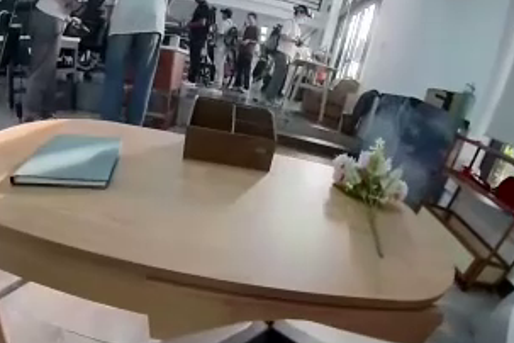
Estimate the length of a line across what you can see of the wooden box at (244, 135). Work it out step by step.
Real span ≈ 17.9 cm
Edge pixels: (188, 126), (275, 140)
Span in pixels = √((275 − 188)² + (140 − 126)²) = 88 px
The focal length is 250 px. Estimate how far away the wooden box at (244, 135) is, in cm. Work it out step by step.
Distance from the camera = focal length × real span ÷ span in pixels = 250 × 17.9 ÷ 88 = 50.9 cm
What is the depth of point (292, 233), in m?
0.355
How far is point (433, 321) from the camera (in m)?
0.286
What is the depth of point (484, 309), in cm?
90.4
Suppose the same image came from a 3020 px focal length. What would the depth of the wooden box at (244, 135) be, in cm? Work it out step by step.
Distance from the camera = focal length × real span ÷ span in pixels = 3020 × 17.9 ÷ 88 = 614.3 cm
